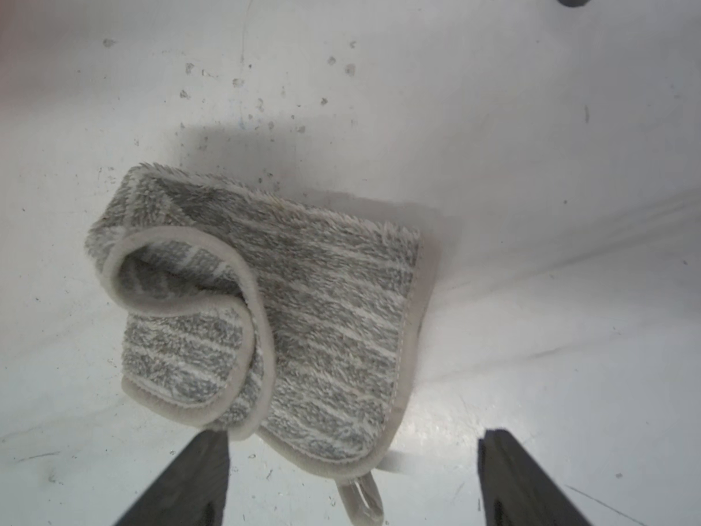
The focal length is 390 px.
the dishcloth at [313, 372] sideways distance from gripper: Left 2 centimeters.
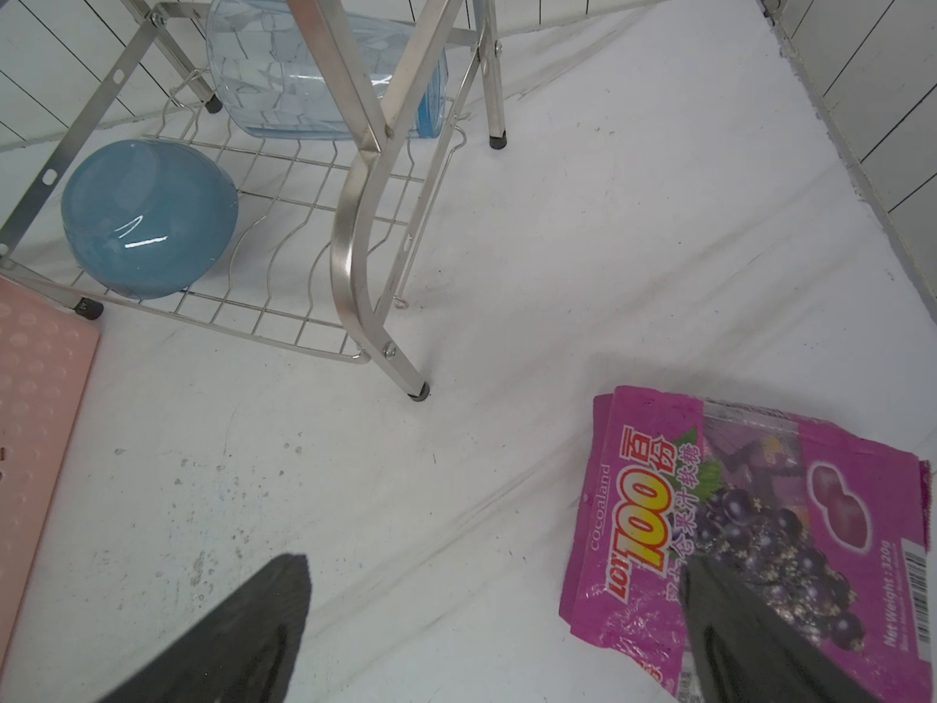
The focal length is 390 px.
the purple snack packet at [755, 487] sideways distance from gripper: Right 13 centimeters.
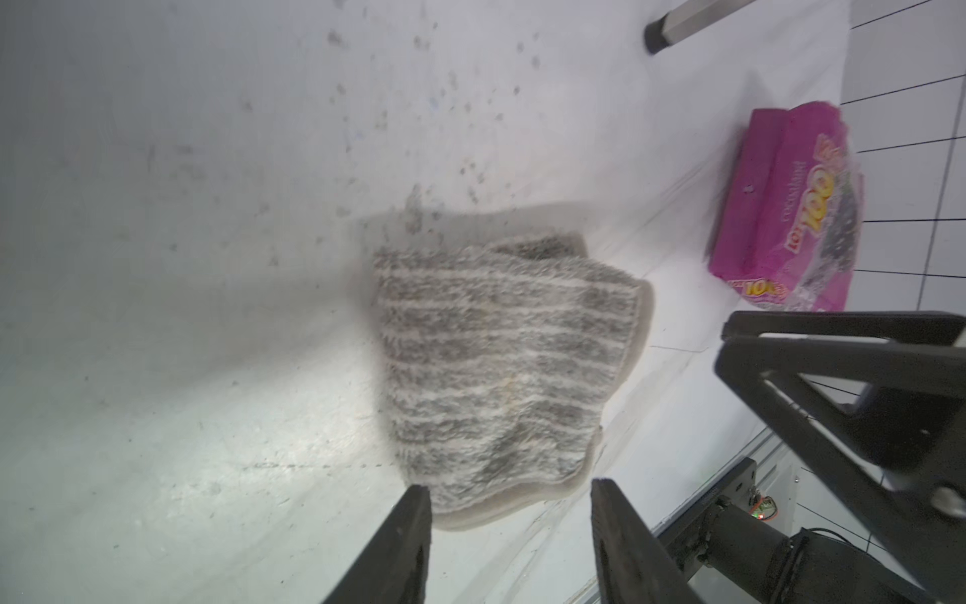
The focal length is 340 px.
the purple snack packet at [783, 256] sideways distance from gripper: Right 22 centimeters.
